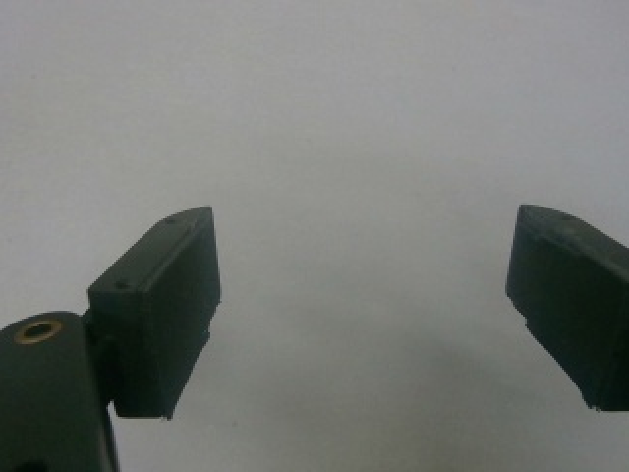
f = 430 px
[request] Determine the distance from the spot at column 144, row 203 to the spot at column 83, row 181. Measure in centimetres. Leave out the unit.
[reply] 2.6
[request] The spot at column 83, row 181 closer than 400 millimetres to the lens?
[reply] Yes.
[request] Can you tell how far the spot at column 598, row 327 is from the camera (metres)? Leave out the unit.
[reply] 0.075
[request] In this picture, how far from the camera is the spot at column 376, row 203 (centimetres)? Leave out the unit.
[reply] 15.0
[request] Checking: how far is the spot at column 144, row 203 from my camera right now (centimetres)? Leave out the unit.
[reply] 15.2
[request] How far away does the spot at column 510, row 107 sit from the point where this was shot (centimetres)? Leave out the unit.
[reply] 17.1
